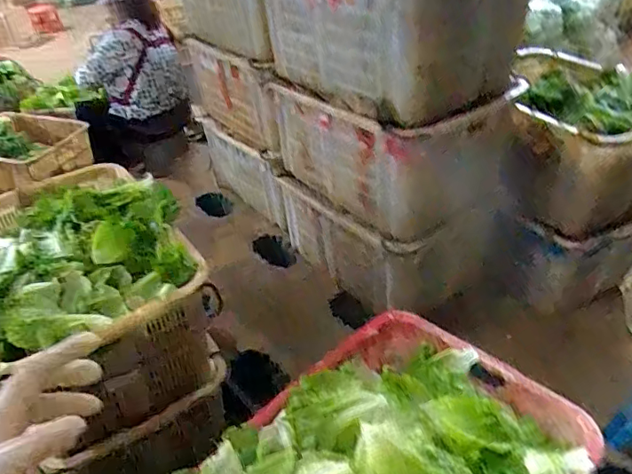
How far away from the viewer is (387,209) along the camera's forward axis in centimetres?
144.7

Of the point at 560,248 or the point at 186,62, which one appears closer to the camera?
the point at 560,248

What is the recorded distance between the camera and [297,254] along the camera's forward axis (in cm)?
189.7

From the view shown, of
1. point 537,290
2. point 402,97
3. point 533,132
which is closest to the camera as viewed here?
point 402,97

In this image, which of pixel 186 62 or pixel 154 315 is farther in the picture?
pixel 186 62

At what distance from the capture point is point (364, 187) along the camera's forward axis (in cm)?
146.2

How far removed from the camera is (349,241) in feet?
5.357

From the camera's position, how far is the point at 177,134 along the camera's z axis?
2692 millimetres

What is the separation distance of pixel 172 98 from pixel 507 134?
5.119ft

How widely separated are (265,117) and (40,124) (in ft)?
4.491

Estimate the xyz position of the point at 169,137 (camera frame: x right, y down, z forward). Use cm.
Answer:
(-81.0, -55.0, 275.5)

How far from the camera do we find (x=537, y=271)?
1.689 metres

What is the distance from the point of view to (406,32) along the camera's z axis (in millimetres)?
1162

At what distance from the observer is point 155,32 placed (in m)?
2.284

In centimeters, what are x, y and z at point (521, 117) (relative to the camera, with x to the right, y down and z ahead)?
(53.4, -31.2, 137.8)

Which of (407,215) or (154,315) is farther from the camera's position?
(407,215)

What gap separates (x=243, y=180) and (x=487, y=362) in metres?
1.341

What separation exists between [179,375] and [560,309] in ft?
4.166

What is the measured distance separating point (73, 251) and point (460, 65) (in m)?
0.986

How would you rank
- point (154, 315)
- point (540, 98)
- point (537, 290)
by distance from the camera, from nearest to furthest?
1. point (154, 315)
2. point (540, 98)
3. point (537, 290)

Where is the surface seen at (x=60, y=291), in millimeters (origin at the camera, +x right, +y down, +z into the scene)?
(-522, 112, 1006)

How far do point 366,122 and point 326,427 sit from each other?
77.3cm

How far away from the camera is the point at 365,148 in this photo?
54.50 inches
